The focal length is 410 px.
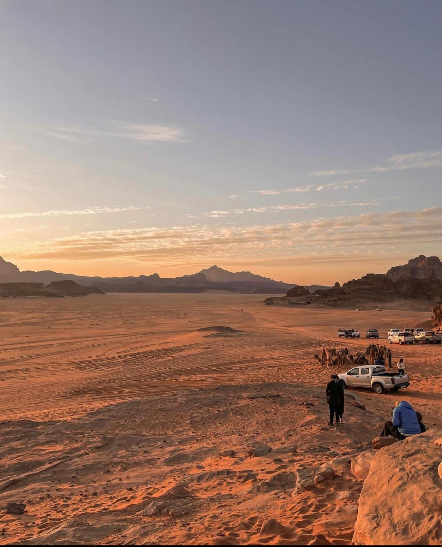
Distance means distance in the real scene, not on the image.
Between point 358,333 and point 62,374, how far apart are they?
31.0 meters

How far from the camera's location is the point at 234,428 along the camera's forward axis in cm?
1235

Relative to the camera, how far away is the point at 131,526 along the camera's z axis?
642cm

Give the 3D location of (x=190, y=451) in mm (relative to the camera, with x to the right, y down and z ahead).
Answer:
(-756, 4471, 10383)

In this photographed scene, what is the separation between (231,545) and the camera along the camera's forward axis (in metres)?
5.32

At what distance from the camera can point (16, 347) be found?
3403 centimetres

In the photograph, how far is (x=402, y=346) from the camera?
114 ft

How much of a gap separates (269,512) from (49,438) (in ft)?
25.3

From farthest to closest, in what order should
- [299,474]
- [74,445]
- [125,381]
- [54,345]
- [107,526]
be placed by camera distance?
[54,345] → [125,381] → [74,445] → [299,474] → [107,526]

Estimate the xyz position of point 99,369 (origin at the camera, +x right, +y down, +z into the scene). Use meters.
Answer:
(-7.29, 5.80, 24.84)

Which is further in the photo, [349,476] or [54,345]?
[54,345]

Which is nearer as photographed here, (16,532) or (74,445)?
(16,532)

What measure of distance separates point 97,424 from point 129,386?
23.4 feet

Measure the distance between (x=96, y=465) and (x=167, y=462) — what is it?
164 cm

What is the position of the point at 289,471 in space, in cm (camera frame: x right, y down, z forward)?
(133, 386, 803)

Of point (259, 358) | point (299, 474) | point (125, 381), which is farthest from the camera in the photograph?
point (259, 358)

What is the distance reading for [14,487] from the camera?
8742mm

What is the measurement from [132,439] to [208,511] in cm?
541

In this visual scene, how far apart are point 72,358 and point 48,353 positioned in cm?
332

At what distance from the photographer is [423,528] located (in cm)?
452

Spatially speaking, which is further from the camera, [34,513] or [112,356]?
[112,356]

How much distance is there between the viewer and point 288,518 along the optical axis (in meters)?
6.11

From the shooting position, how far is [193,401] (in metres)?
15.2
